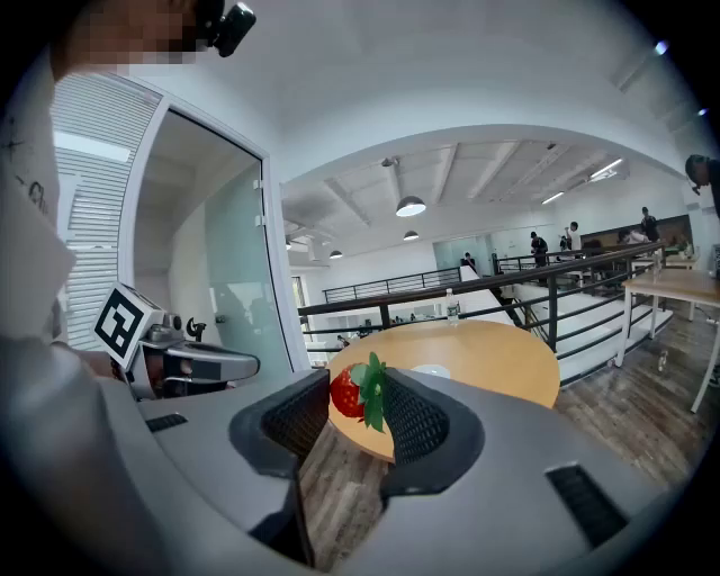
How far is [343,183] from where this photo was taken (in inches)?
156.64

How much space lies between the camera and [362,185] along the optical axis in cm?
416.5

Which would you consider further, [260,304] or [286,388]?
[260,304]

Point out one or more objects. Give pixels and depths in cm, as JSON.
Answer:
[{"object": "red strawberry", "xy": [347, 394], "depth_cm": 9.9}, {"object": "plate", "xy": [433, 368], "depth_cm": 57.8}]

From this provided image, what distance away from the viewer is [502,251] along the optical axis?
17.814ft

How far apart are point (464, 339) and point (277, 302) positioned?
4.108ft

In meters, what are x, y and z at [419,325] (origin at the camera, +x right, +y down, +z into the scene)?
(0.409, 0.287, 1.116)

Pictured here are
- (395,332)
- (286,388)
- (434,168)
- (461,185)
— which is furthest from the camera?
(461,185)

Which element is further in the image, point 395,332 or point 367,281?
point 367,281

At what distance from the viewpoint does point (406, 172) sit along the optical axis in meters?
3.999

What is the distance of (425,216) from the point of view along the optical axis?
19.697 ft

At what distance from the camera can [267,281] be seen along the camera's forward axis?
1.201 meters

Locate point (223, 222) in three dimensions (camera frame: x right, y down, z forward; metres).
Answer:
(-1.226, -0.558, 1.231)

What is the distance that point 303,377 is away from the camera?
9.4 cm

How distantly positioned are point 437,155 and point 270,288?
458.7 cm

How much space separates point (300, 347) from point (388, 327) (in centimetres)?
72.9

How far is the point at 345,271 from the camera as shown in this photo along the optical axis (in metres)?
7.101

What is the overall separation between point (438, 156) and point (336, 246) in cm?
478.2
